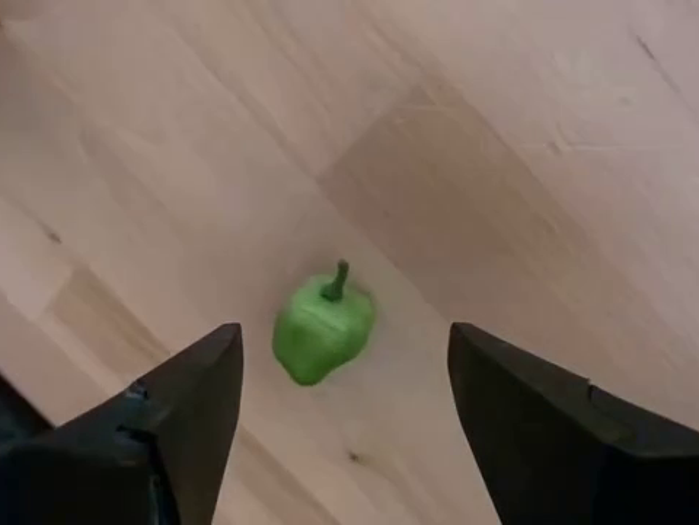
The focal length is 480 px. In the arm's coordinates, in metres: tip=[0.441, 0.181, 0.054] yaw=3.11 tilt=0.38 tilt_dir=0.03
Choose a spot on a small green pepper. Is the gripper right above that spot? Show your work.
Small green pepper: at (324, 324)
Where the gripper would land: (402, 263)
Error right in the picture ~ -0.018 m
Error up in the picture ~ -0.013 m
Picture right, in the arm's axes = (cos(yaw), sin(yaw)) = (cos(3.11), sin(3.11)) = (-1.000, 0.032)
Picture up, in the arm's axes = (-sin(yaw), cos(yaw)) = (-0.032, -1.000)
Move = error right * picture right + error up * picture up = -0.018 * (-1.000, 0.032) + (-0.013) * (-0.032, -1.000) = (0.018, 0.012) m
Goal = tip + move = (0.441, 0.181) + (0.018, 0.012) = (0.459, 0.193) m
Length of the move = sqrt(0.018**2 + 0.012**2) = 0.022 m
Lined up (within 0.02 m)? 0.022 >= 0.02, so no
